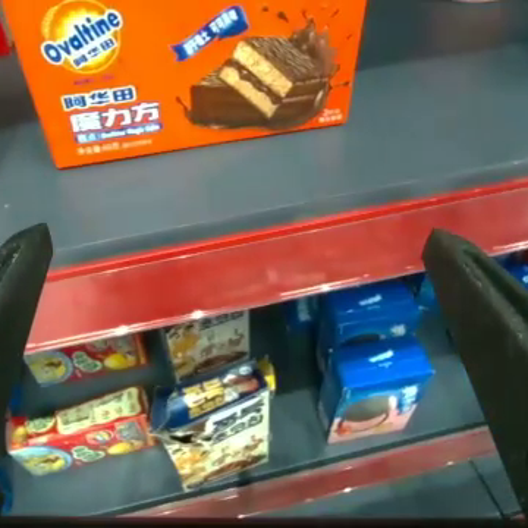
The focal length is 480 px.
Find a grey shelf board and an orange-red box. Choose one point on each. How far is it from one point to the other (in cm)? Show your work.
Grey shelf board: pixel (471, 119), depth ≈ 27.9 cm
Orange-red box: pixel (159, 78), depth ≈ 22.9 cm
Offset across the image ≈ 17.8 cm
Depth offset = 27.9 − 22.9 = 5.0 cm
Distance = √(offset across the image² + depth offset²) = √(17.8² + 5.0²) = 18.5 cm
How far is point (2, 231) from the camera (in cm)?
23.0
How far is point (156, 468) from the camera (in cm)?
48.4
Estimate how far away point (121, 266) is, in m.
0.22
